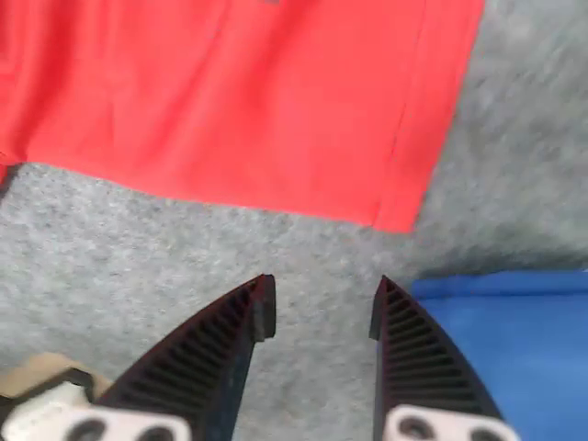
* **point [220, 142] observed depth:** 19 centimetres.
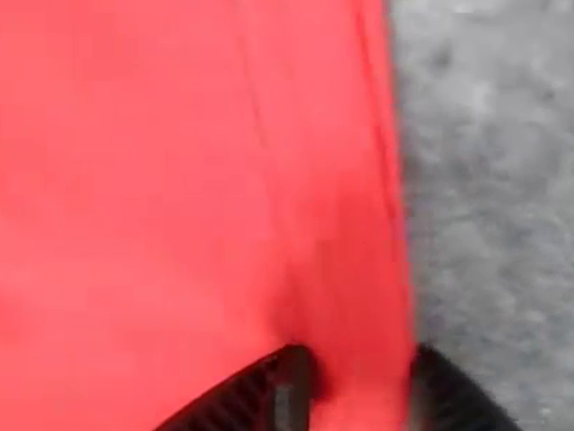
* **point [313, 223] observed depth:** 11 centimetres.
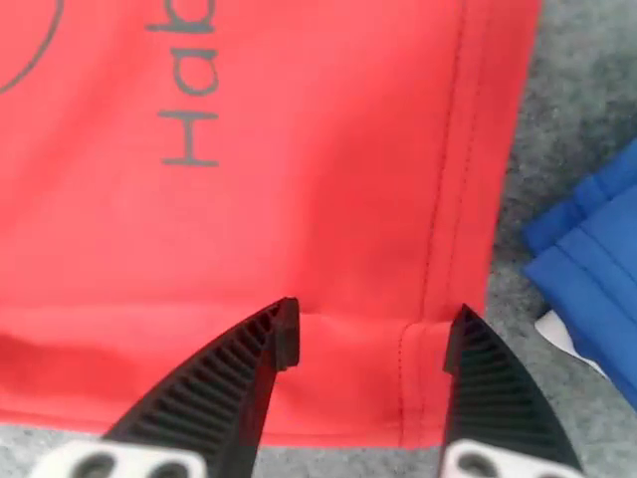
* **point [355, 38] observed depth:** 11 centimetres.
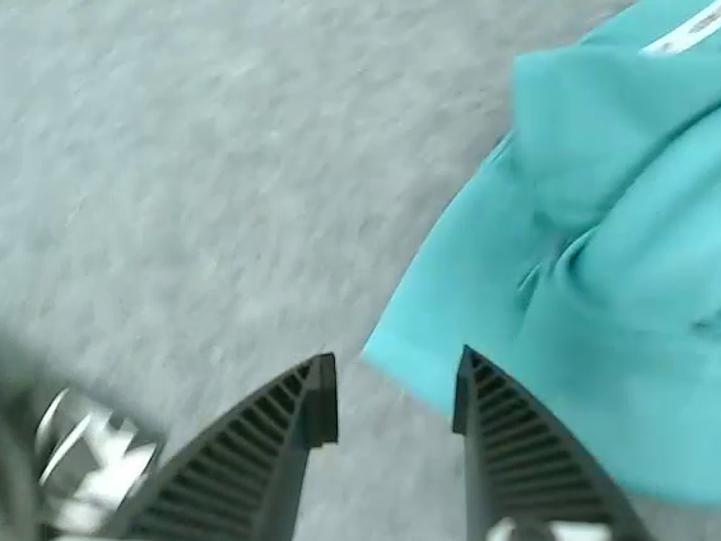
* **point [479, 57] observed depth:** 31 centimetres.
